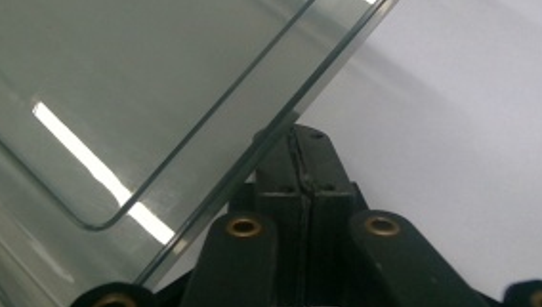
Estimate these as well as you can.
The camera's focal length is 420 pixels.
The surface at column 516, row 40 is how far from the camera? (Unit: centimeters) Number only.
14.6

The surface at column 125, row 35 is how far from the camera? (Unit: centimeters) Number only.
11.3

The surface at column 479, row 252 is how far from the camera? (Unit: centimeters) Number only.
11.6

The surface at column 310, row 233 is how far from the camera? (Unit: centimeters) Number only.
7.9

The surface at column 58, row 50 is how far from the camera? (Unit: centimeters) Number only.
10.6

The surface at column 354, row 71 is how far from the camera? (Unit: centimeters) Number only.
13.1

